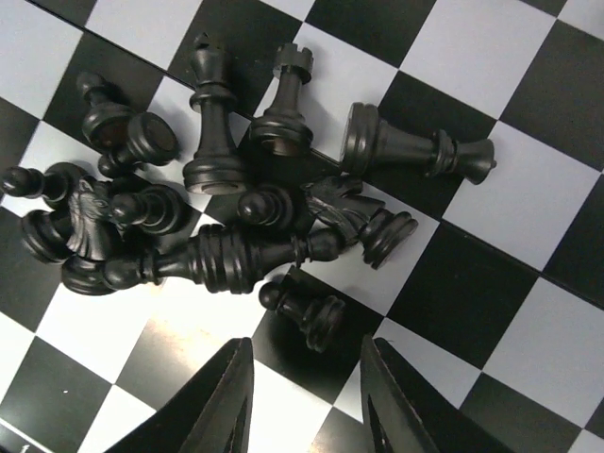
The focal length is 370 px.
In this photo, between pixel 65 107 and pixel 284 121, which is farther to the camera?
pixel 65 107

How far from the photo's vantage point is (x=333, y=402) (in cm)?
11.0

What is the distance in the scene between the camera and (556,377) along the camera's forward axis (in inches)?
4.08

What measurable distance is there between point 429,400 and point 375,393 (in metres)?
0.027

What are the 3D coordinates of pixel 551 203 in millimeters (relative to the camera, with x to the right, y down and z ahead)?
(71, -6, 102)

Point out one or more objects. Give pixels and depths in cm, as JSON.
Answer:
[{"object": "fallen black pawn", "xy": [307, 310], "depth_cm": 10.7}]

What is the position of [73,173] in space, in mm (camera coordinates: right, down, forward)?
(-69, -16, 112)

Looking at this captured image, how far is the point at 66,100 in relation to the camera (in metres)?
0.118

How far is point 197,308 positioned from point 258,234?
0.035 metres

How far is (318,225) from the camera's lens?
11.0 cm

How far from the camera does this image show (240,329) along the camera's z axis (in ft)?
0.371

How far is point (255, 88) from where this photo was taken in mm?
111

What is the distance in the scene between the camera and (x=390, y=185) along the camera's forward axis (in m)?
0.107

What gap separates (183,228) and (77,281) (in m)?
0.032

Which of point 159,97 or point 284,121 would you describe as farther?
point 159,97

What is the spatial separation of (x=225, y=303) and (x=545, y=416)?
0.098m

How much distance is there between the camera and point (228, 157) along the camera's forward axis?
3.77 inches
